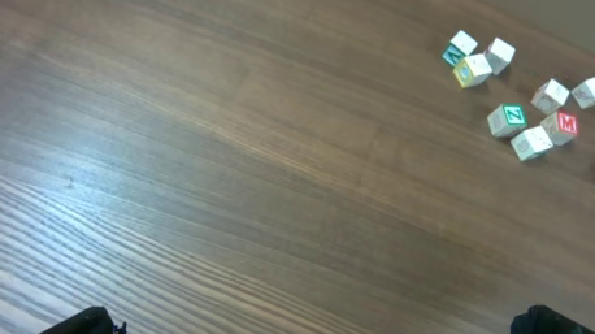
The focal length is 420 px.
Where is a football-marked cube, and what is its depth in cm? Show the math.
Pixel: (463, 43)
Edge pixels: (446, 60), (470, 36)
Apparent size = sqrt((470 - 446)^2 + (60 - 36)^2) = 34 px
Physical size ≈ 4.2 cm
Distance = focal length * physical size / apparent size = 420 * 4.2 / 34 = 51.9 cm
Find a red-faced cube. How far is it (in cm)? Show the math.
Pixel: (560, 124)
Edge pixels: (554, 114), (571, 140)
Apparent size = sqrt((571 - 554)^2 + (140 - 114)^2) = 31 px
Physical size ≈ 4.0 cm
Distance = focal length * physical size / apparent size = 420 * 4.0 / 31 = 54.2 cm
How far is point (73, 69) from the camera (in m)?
0.439
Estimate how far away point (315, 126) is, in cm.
47.9
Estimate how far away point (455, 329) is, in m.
0.425
